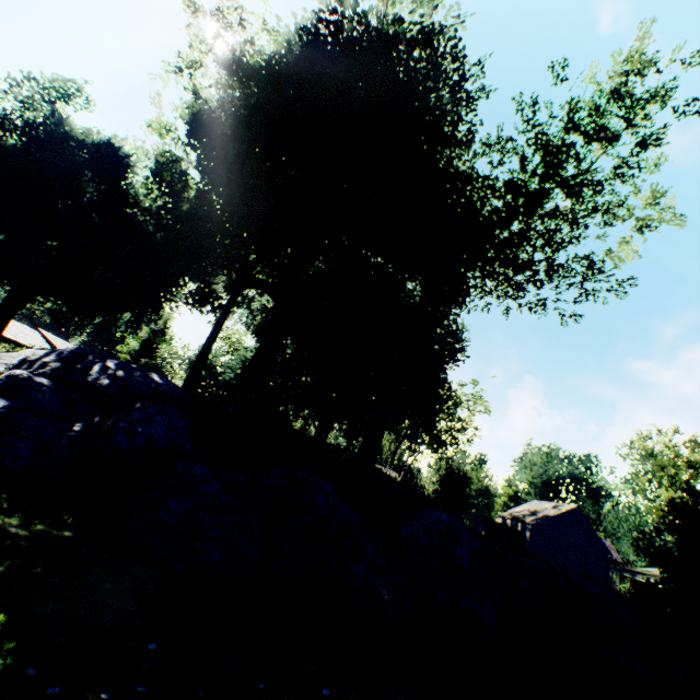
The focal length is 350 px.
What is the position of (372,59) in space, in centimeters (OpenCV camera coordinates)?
(121, -1569, 1891)

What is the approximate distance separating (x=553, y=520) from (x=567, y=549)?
3.62 metres

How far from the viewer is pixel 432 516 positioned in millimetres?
9859

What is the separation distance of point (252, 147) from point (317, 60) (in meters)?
6.69

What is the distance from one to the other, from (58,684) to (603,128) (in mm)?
19243

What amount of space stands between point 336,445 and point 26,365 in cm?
881

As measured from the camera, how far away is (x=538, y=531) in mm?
46250

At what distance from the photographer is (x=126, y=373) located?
401 inches

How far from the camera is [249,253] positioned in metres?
23.4

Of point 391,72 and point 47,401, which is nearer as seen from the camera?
point 47,401

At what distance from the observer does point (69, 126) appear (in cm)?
3216

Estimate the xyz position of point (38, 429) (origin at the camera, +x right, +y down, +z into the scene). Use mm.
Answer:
(-6397, 1630, 7195)

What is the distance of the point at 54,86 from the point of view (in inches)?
1281

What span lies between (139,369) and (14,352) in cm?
304

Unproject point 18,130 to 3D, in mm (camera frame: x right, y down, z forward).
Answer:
(-28631, -18914, 30188)

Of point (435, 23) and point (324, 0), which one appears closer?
point (324, 0)

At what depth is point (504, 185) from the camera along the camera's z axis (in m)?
13.4

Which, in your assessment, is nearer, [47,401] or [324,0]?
[47,401]

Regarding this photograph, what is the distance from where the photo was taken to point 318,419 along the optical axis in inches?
1773

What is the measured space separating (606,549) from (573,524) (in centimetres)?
441

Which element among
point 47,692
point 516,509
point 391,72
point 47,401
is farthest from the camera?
point 516,509

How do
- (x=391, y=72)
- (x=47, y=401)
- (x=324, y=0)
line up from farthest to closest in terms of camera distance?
(x=391, y=72) → (x=324, y=0) → (x=47, y=401)

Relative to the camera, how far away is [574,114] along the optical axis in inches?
546
